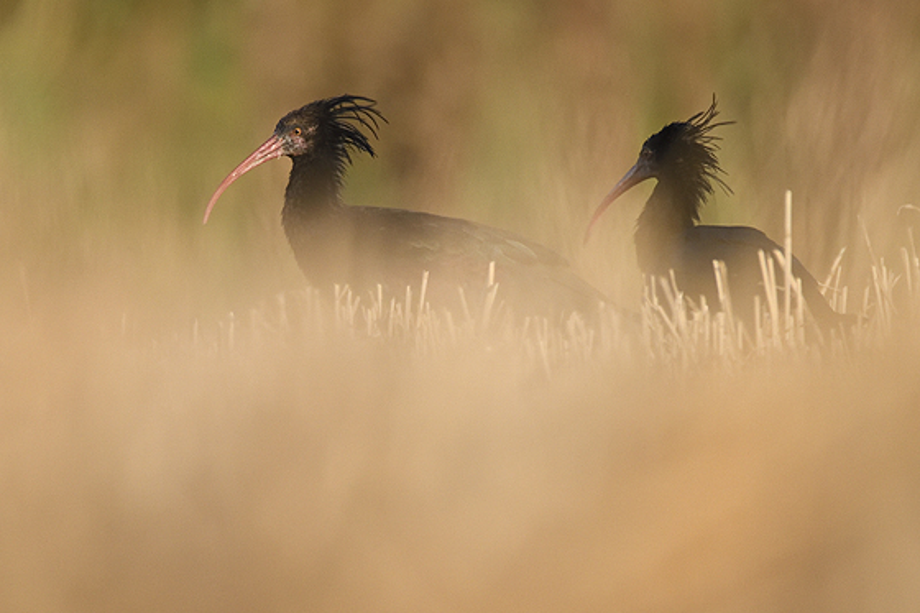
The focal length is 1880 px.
<question>Is the black ibis near (395, 230)'s width bigger than 0.4 meters?</question>
<answer>No.</answer>
<question>How far off is the black ibis near (395, 230) from whoever took this picture?</question>
<answer>2.41 meters.</answer>
